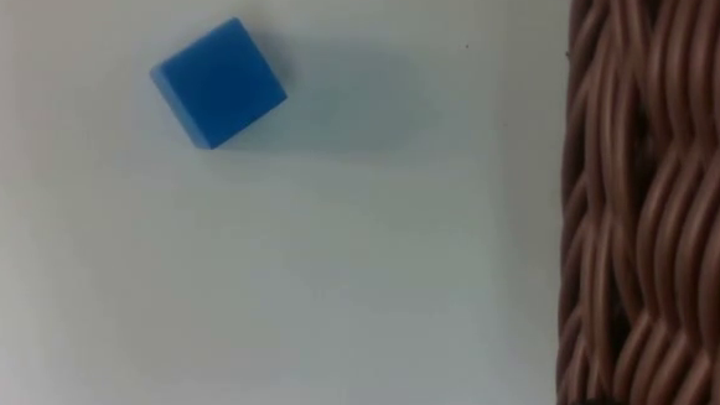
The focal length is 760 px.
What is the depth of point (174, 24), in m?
0.260
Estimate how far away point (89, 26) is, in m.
0.251
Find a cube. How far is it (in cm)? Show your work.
Pixel: (218, 82)
Edge pixels: (175, 114), (263, 56)
Apparent span = sqrt((263 - 175)^2 + (114 - 56)^2) = 105 px
Actual span: about 3.4 cm
Distance = focal length * actual span / apparent span = 760 * 3.4 / 105 = 24.6 cm
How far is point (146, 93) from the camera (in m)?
0.259
